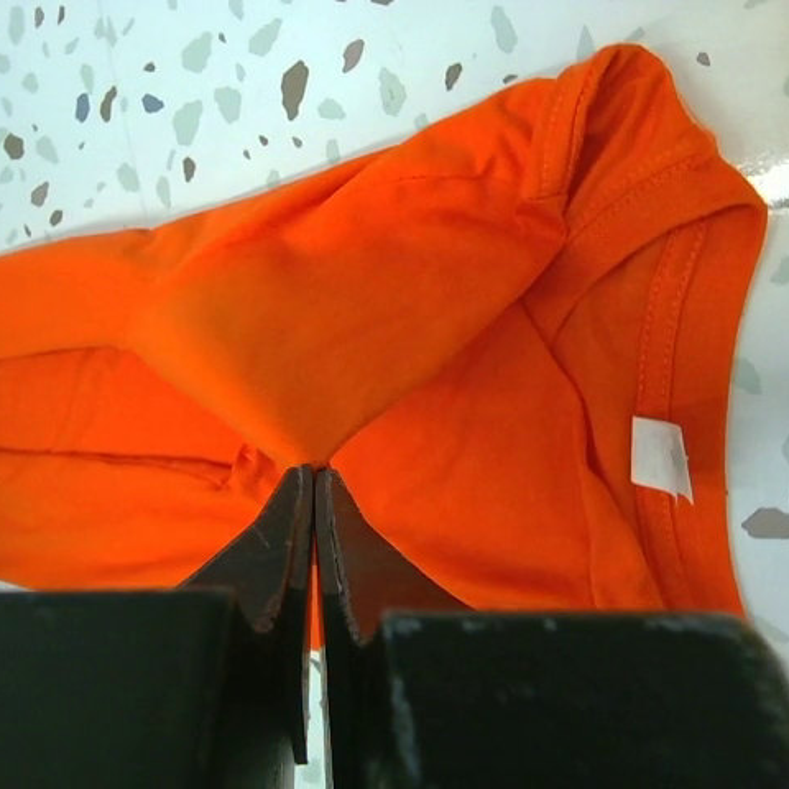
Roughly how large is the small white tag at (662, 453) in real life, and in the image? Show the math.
True size ≈ 2.5 cm
Edges: (662, 421), (662, 490)
Apparent size = 490 − 421 = 69 px
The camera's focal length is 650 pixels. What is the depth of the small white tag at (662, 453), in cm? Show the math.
Distance from the camera = focal length × true size / apparent size = 650 × 2.5 / 69 = 23.6 cm
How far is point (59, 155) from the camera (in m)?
0.387
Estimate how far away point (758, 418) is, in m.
0.223
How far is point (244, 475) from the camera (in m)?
0.342
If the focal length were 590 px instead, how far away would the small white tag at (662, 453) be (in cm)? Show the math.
Distance from the camera = focal length × true size / apparent size = 590 × 2.5 / 69 = 21.4 cm
